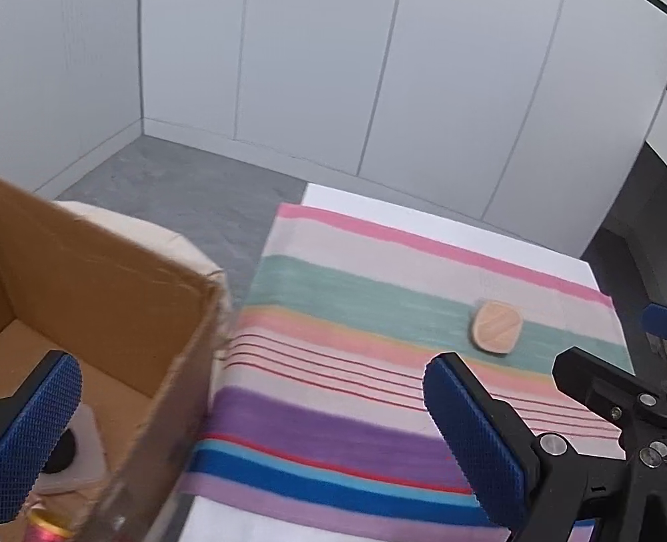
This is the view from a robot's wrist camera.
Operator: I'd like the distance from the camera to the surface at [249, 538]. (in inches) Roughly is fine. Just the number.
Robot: 11
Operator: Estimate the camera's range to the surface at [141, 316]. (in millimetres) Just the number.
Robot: 287
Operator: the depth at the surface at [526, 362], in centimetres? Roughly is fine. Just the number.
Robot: 47
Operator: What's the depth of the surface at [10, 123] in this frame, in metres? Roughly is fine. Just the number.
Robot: 0.81
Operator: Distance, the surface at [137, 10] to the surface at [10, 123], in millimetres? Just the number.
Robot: 653
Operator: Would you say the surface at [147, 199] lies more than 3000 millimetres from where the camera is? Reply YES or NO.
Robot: NO.
